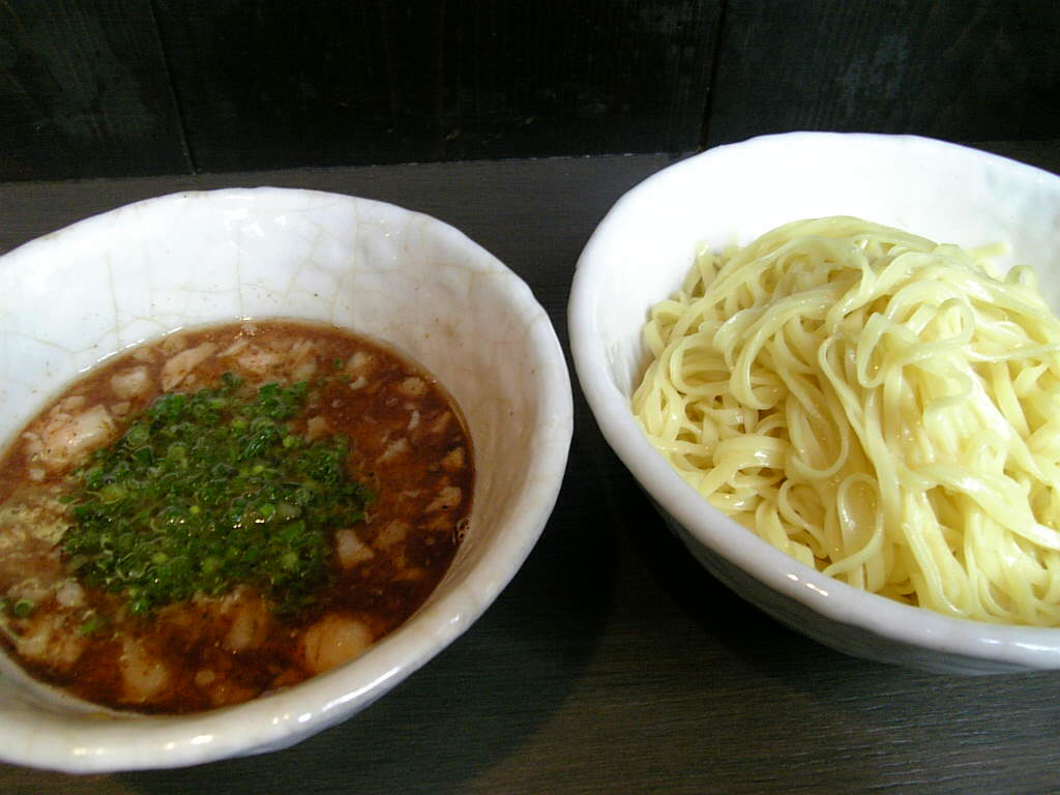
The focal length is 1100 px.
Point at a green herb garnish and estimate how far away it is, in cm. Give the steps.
Location: (211, 500)
Endpoints: (64, 534), (347, 473)
Span in pixels = sqrt((347 - 64)**2 + (534 - 473)**2) = 289 px
Physical span ~ 7.8 cm
Depth = focal length * physical span / span in pixels = 1100 * 7.8 / 289 = 29.7 cm
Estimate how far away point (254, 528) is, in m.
0.294
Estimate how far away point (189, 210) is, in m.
0.341
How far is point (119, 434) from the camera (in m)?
0.319
